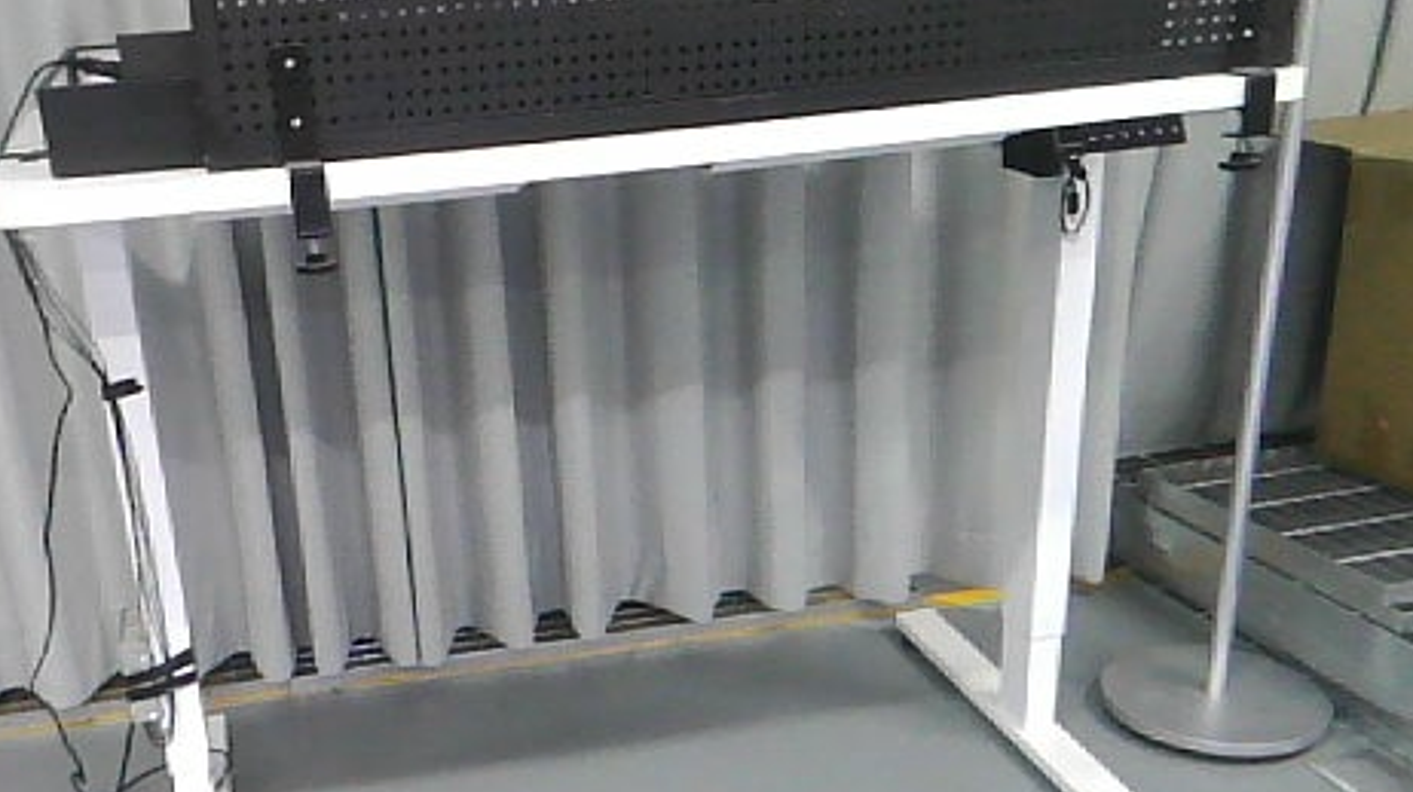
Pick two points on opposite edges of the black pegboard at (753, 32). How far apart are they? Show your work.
Real size: about 97.6 cm
Edge pixels: (197, 32), (1292, 32)
Size in the image = 1292 - 197 = 1095 px
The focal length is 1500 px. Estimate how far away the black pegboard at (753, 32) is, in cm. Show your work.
Distance from the camera = focal length * real size / size in the image = 1500 * 97.6 / 1095 = 133.7 cm
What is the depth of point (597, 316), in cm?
206.9
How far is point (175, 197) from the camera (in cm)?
122.3
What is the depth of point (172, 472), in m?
2.041
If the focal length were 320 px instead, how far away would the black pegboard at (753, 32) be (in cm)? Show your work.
Distance from the camera = focal length * real size / size in the image = 320 * 97.6 / 1095 = 28.5 cm
